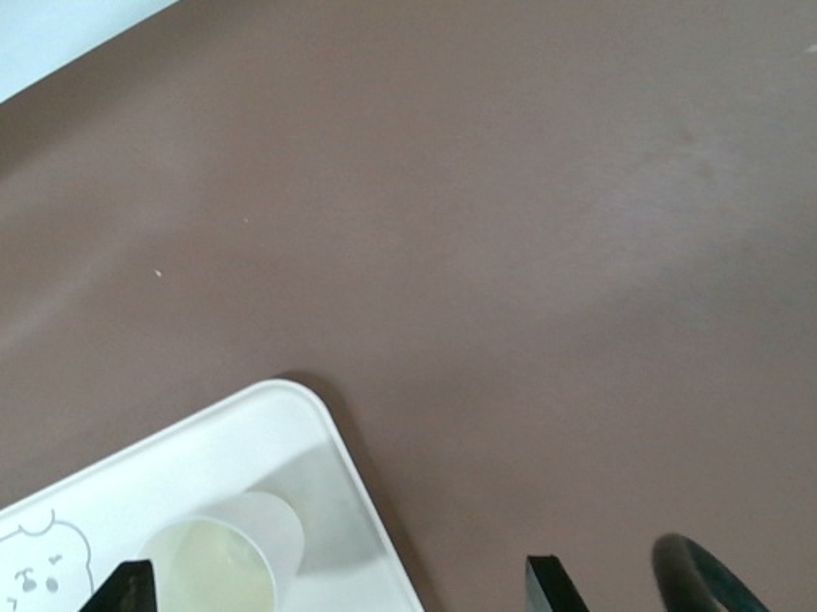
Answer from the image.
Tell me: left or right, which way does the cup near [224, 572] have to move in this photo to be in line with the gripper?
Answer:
Right
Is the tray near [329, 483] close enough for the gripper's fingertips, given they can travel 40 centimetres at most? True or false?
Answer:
True
